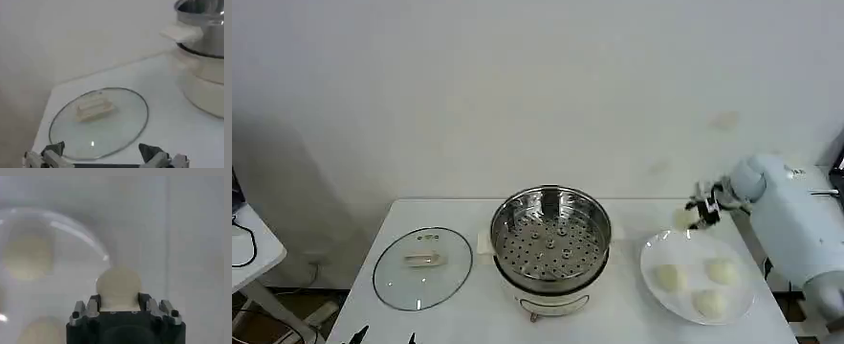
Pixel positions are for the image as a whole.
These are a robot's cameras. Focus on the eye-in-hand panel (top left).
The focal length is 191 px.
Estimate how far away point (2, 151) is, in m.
1.07
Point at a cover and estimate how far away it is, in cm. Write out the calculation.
Pixel: (100, 122)
Edges: (48, 143), (146, 104)
Span in pixels = sqrt((146 - 48)^2 + (143 - 104)^2) = 105 px
True span: about 28.5 cm
Depth = focal length * true span / span in pixels = 191 * 28.5 / 105 = 51.8 cm
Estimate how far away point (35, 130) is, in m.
0.97
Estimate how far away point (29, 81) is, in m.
0.81
